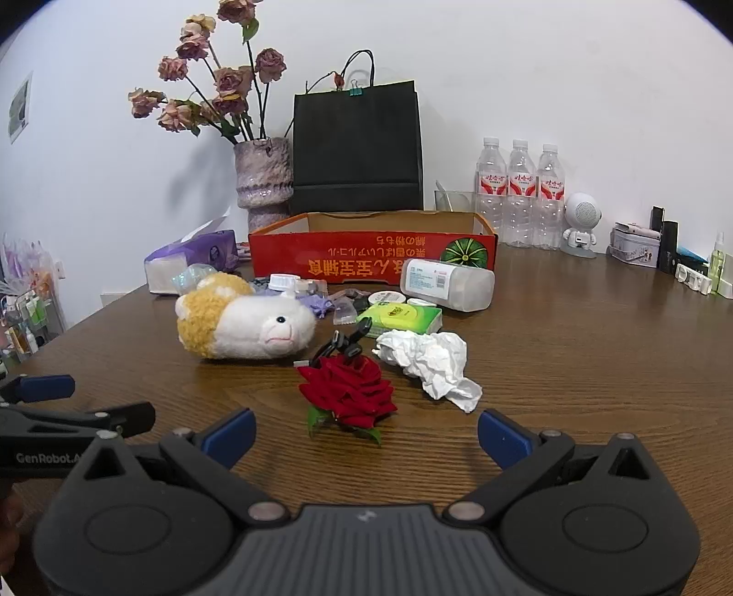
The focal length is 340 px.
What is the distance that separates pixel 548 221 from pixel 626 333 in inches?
16.04

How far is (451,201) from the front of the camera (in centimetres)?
63.5

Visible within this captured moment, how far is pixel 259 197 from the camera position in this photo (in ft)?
2.117

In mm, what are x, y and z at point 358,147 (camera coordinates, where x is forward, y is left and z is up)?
(580, 18, 347)

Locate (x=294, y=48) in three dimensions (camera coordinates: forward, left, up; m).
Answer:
(0.586, 0.174, 0.666)

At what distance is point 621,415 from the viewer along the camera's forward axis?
0.611 feet

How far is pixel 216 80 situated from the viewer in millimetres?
463

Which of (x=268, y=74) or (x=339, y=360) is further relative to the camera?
(x=268, y=74)

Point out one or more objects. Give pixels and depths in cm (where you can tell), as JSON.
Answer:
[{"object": "black cable", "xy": [344, 344]}, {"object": "clear plastic case", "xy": [449, 279]}, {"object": "green tissue pack", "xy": [403, 316], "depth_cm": 29.6}, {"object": "yellow-and-white plush sheep", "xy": [242, 321], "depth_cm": 25.3}, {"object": "red cardboard box", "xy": [366, 256], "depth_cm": 41.9}]

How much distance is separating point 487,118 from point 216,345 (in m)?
0.677

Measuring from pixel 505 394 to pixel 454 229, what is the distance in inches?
17.27

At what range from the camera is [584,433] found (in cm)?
17.9

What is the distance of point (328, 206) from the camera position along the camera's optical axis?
63.7cm

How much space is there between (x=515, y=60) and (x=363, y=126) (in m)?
0.380

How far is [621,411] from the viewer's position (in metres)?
0.189

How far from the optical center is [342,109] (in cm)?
56.0

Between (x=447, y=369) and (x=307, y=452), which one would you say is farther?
(x=447, y=369)

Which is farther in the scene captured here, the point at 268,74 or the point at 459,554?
the point at 268,74
